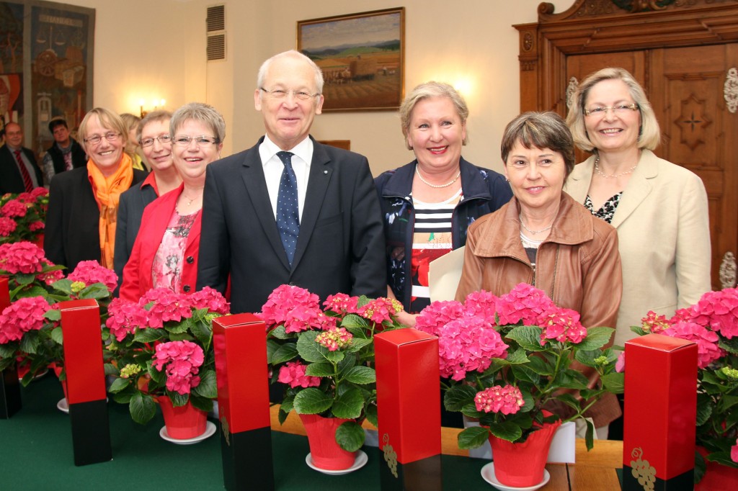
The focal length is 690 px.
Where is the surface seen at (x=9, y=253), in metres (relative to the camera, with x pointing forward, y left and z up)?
(2.23, 1.17, -0.02)

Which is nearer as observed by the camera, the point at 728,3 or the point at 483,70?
the point at 728,3

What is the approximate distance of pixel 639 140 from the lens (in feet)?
8.79

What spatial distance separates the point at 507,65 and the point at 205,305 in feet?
21.3

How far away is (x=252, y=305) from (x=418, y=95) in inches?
40.9

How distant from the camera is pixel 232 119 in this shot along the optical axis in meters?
9.61

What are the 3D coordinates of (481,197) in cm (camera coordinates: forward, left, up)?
(265, -43, 18)

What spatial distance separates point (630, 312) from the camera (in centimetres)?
251

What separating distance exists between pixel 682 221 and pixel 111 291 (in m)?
1.98

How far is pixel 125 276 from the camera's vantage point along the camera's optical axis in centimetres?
288

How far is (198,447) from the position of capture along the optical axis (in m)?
1.72

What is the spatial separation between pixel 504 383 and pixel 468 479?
24 cm

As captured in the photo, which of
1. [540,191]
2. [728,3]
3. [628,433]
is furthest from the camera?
[728,3]

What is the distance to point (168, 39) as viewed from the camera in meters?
10.1

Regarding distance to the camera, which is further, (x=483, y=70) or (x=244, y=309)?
(x=483, y=70)

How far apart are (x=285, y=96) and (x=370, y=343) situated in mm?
1215

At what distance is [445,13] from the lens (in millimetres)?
7973

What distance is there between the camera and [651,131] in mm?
2646

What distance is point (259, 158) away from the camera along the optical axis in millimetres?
2523

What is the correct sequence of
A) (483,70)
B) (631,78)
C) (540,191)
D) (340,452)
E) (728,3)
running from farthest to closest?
(483,70) → (728,3) → (631,78) → (540,191) → (340,452)

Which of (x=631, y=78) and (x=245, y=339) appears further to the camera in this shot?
(x=631, y=78)

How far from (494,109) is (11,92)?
5.78 meters

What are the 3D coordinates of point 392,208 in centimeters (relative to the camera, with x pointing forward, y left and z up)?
(274, -9, 15)
